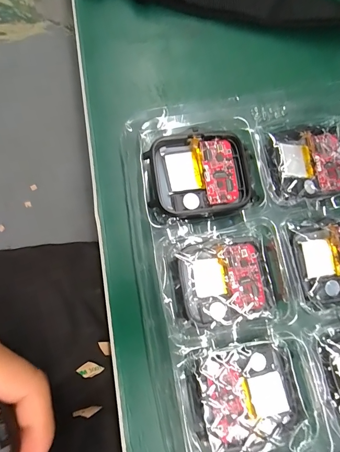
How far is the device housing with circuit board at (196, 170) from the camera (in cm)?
14.0
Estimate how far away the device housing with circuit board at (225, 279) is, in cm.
13.5
